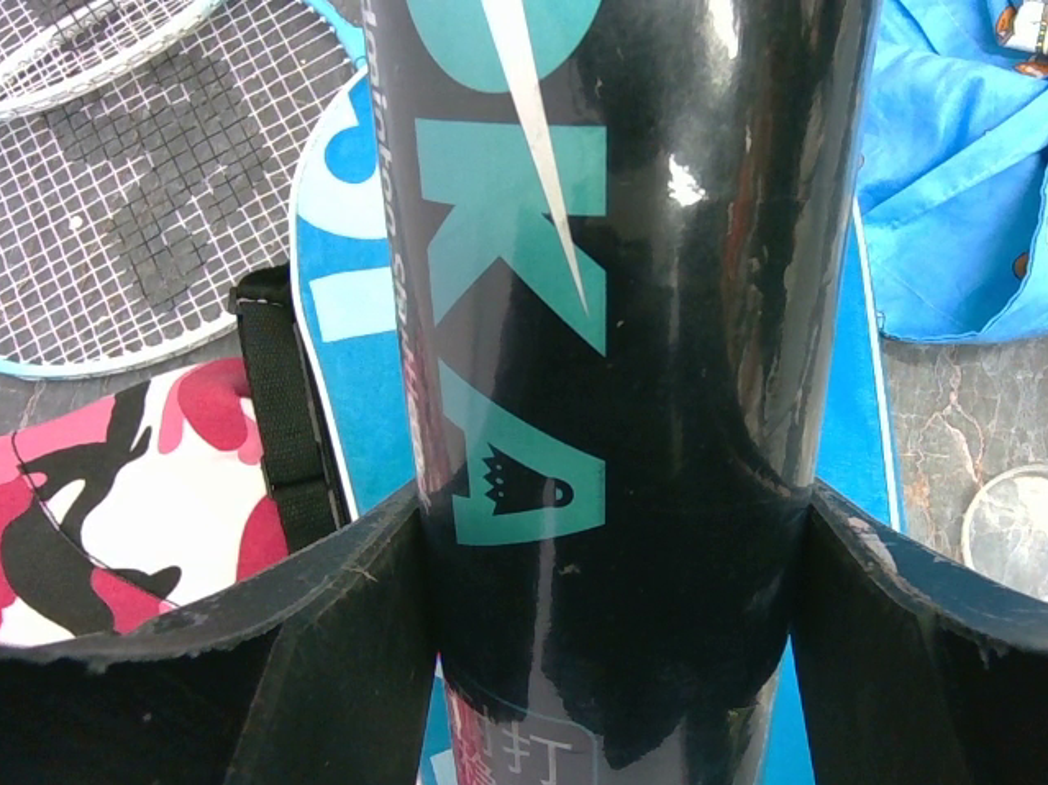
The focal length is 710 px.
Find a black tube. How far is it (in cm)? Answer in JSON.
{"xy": [617, 348], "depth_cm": 8.0}
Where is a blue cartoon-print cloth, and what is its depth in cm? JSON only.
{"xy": [1047, 189], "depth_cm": 28.4}
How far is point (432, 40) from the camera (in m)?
0.071
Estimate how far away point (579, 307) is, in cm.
7.8
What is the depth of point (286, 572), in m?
0.091
